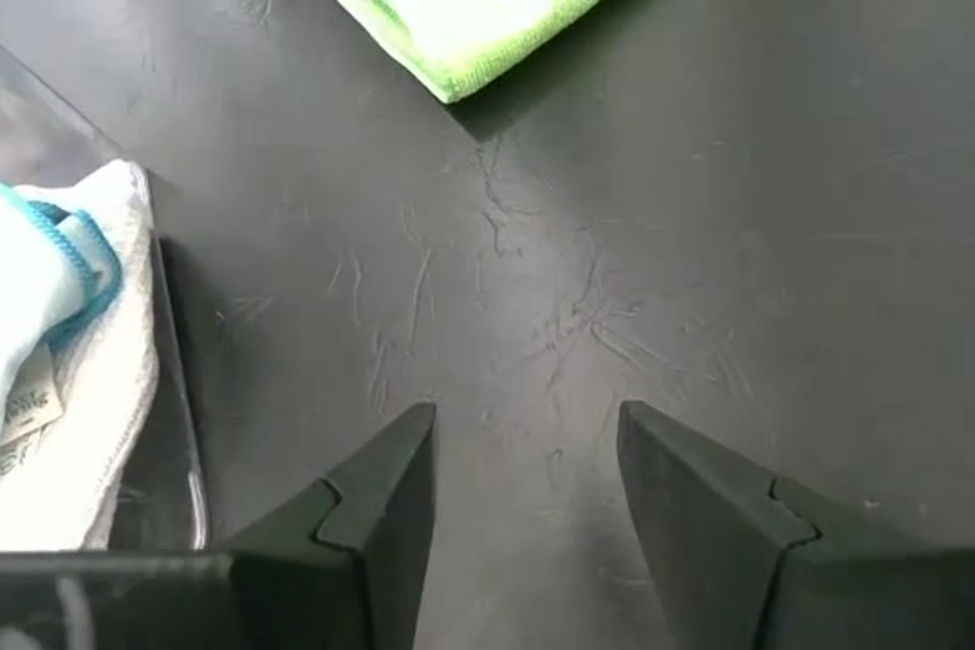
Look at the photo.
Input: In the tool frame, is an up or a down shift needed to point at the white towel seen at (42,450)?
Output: down
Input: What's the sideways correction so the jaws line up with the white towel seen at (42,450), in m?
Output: 0.163 m left
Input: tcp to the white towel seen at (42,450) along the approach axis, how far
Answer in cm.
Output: 8.0 cm
